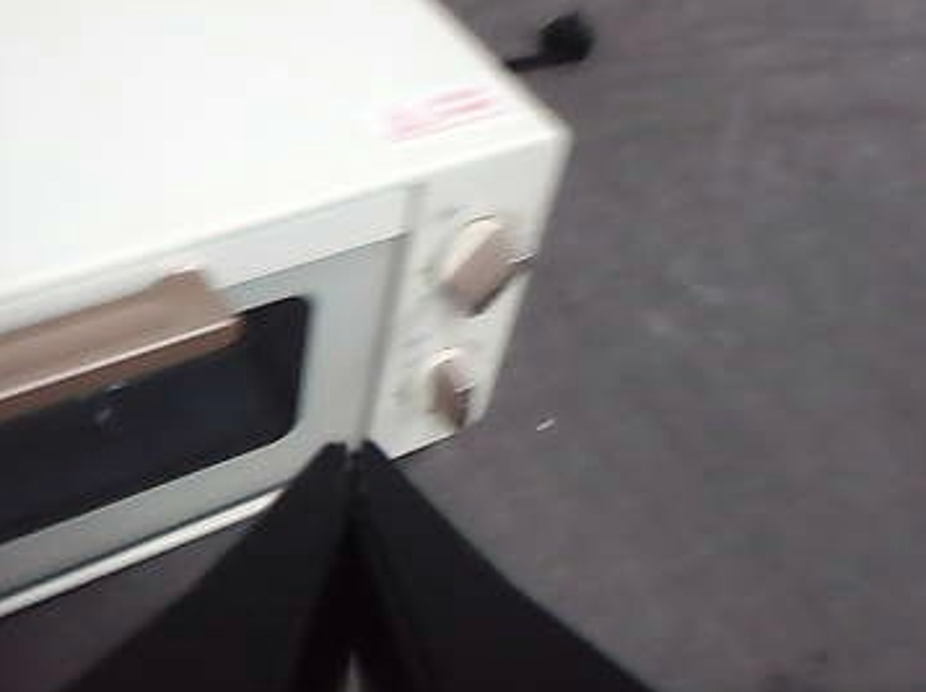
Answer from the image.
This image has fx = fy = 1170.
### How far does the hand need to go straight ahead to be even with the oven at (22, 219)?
232 mm

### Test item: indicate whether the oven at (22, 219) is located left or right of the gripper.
left

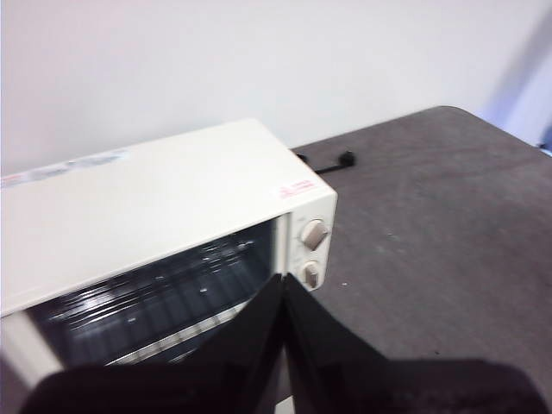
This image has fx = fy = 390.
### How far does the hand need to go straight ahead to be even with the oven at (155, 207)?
291 mm

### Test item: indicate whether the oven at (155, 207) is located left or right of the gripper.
left

